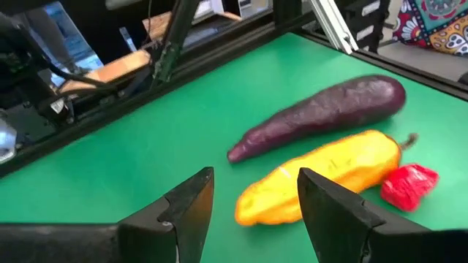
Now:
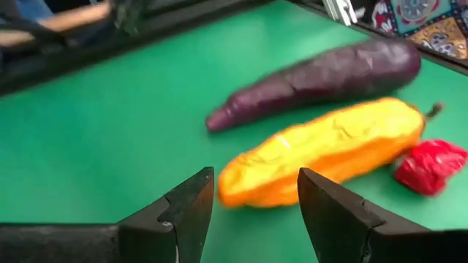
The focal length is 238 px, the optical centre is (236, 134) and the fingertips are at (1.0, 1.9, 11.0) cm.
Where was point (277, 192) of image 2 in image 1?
[281, 212]
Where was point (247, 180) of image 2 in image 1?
[258, 204]
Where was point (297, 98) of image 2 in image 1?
[297, 134]
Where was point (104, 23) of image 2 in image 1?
[145, 76]
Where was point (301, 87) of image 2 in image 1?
[300, 124]
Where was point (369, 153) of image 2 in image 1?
[354, 179]
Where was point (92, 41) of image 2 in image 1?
[136, 91]
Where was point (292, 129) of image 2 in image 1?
[292, 161]
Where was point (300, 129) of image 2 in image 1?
[298, 162]
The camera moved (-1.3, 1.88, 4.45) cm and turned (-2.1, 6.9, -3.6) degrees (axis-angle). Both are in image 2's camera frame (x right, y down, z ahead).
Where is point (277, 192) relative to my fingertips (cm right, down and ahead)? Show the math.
In image 1: (281, 212)
Lens distortion: small
Corrected for the turn = (281, 212) rotated by (2.1, -6.9, 3.6) degrees = (247, 203)
Parallax in x = 247 - 277 = -30 px
Pixels from centre = 247 - 236 = 11 px
Depth = (focal length · move right - pixels from centre · move ahead) / parallax = (238 · (-1.3) - 11 · 4.45) / (-30) = (-309.4 - 48.95) / (-30) = -358.35 / (-30) = 11.9 cm
Right of the camera = (x - centre x) · depth / focal length = (277 - 236) · 11.9 / 238 = 2.1 cm
Down from the camera = (y - centre y) · depth / focal length = (192 - 134) · 11.9 / 238 = 2.9 cm
From the fingertips = (right, down, depth) - fingertips = (2.1, 2.9, 11.9) - (1.0, 1.9, 11.0) = (1.1, 1.0, 0.9) cm
Between the fingers? maybe
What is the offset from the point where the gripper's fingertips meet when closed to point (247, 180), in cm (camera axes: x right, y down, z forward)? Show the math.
In image 1: (258, 204)
Lens distortion: small
Corrected for the turn = (258, 204) rotated by (2.1, -6.9, 3.6) degrees = (225, 195)
Parallax in x = 225 - 247 = -22 px
Pixels from centre = 225 - 236 = -11 px
Depth = (focal length · move right - pixels from centre · move ahead) / parallax = (238 · (-1.3) - (-11) · 4.45) / (-22) = (-309.4 - (-48.95)) / (-22) = -260.45 / (-22) = 11.8 cm
Right of the camera = (x - centre x) · depth / focal length = (247 - 236) · 11.8 / 238 = 0.5 cm
Down from the camera = (y - centre y) · depth / focal length = (180 - 134) · 11.8 / 238 = 2.3 cm
From the fingertips = (right, down, depth) - fingertips = (0.5, 2.3, 11.8) - (1.0, 1.9, 11.0) = (-0.5, 0.4, 0.8) cm
Between the fingers? maybe
